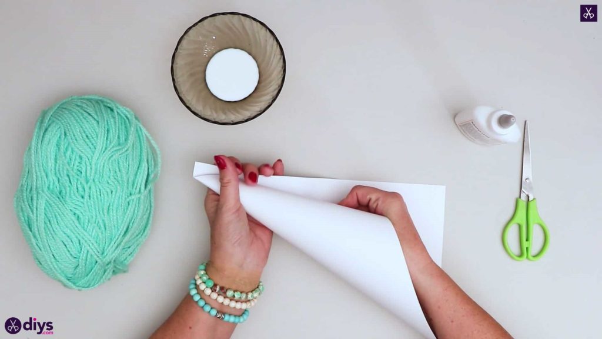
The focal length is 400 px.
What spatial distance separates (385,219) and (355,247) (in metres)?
0.07

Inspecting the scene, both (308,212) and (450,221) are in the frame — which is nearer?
(308,212)

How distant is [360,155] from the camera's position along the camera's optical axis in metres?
0.74

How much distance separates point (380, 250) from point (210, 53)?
1.42 feet

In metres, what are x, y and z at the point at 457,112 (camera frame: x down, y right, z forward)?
(-0.11, 0.30, 0.76)

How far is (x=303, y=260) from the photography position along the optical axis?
0.72 metres

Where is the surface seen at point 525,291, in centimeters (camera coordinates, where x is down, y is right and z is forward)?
(23, 42, 75)

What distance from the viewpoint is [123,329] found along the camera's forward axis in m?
0.69

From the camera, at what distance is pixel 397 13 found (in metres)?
0.76

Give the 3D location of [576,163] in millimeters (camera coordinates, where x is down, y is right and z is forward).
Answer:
(-12, 532, 774)

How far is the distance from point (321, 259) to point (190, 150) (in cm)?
30

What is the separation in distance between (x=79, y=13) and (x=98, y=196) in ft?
1.17

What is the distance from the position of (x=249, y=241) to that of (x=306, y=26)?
0.41 m

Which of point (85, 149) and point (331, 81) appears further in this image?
point (331, 81)

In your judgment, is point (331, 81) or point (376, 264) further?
point (331, 81)

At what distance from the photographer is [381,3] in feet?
2.49

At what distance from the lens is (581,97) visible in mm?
782

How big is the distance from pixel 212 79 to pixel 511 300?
26.6 inches

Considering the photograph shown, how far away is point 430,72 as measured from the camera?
2.50 feet

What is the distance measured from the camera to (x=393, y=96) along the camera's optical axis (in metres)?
0.75

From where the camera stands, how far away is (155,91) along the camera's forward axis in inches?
28.5
